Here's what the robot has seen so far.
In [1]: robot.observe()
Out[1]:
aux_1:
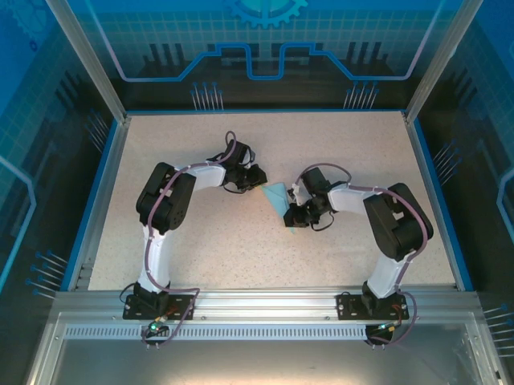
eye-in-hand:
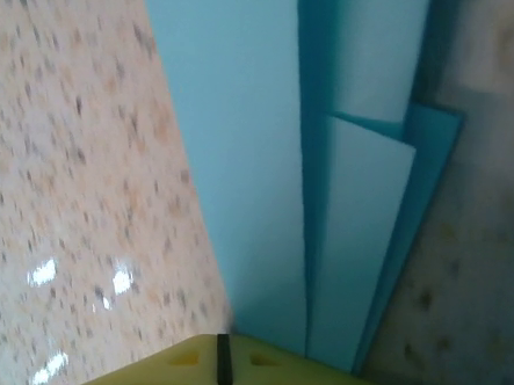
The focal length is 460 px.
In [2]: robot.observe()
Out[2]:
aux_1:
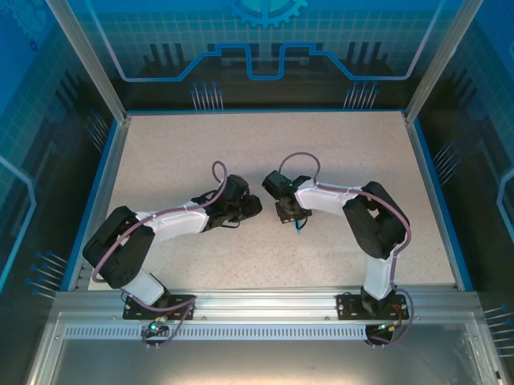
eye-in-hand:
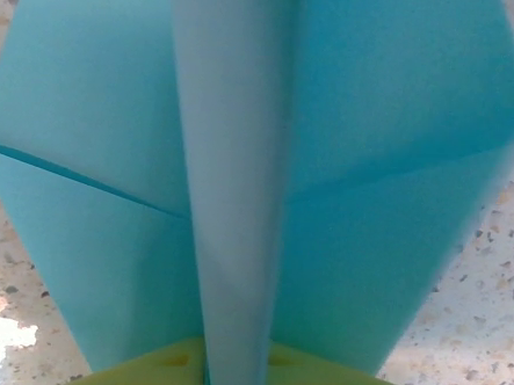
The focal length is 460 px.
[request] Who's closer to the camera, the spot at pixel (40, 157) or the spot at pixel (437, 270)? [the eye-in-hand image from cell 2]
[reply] the spot at pixel (40, 157)
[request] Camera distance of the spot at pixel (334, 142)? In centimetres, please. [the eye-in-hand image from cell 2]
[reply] 8.9 cm
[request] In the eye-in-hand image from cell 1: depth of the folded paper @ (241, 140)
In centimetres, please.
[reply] 7.8 cm
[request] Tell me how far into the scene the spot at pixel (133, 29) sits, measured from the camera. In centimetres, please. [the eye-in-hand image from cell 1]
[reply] 8.5 cm
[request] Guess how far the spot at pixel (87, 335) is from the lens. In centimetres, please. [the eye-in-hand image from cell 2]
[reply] 8.6 cm
